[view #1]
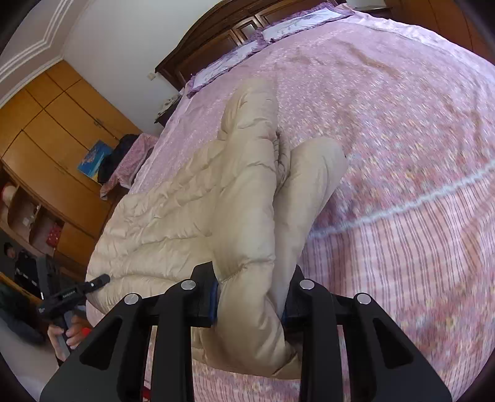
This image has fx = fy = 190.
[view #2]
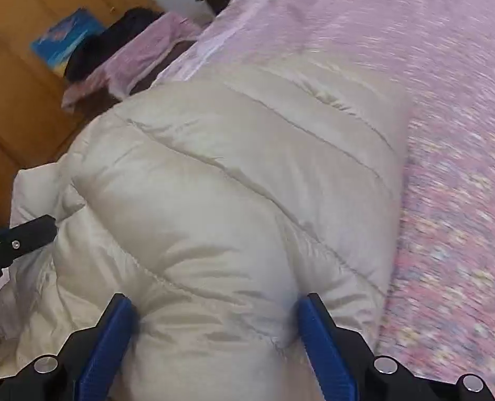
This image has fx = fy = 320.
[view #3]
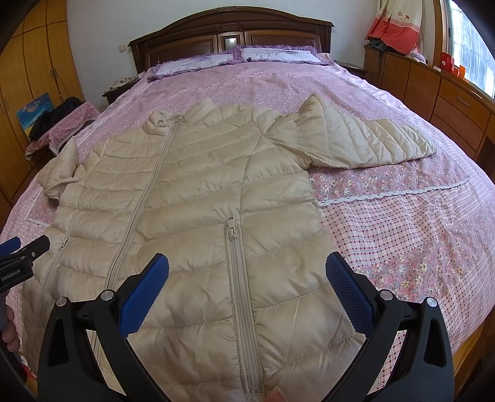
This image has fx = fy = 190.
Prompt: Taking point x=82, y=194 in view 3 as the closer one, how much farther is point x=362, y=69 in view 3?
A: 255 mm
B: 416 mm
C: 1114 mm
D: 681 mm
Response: C

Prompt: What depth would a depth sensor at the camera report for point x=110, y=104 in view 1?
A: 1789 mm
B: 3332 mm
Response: A

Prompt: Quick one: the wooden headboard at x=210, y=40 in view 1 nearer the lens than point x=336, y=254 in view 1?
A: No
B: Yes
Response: A

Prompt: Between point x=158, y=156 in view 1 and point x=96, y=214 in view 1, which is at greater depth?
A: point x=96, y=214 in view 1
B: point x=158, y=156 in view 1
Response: A

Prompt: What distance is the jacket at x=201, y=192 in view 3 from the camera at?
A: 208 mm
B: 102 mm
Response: A

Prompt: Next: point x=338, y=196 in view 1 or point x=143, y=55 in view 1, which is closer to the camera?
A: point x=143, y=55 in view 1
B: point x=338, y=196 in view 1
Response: B

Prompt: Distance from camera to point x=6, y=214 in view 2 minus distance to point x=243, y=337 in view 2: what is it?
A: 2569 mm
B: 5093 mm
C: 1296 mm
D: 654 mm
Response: C

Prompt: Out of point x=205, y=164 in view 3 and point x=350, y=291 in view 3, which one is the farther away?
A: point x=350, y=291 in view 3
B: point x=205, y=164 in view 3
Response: B

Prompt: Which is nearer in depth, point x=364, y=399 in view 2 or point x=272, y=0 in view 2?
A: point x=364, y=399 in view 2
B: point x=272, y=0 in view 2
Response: A

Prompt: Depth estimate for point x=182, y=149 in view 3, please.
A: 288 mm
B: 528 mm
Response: A

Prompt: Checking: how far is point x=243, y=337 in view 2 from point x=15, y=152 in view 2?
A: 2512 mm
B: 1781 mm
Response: B

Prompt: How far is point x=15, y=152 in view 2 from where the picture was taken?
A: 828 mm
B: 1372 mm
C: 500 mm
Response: B

